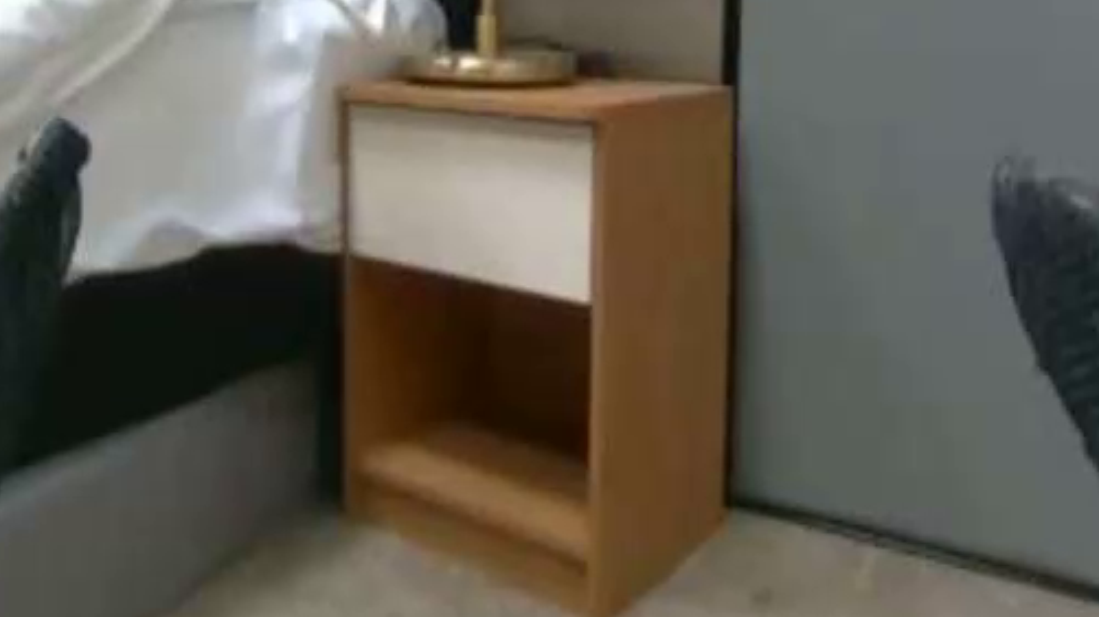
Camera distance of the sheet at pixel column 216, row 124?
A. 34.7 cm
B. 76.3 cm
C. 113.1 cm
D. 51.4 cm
C.
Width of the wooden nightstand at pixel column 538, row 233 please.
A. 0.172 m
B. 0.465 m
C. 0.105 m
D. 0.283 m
B.
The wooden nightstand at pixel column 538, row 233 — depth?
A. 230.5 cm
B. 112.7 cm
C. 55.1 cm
B.
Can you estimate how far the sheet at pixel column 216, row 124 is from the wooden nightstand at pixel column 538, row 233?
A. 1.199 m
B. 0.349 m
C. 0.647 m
B.
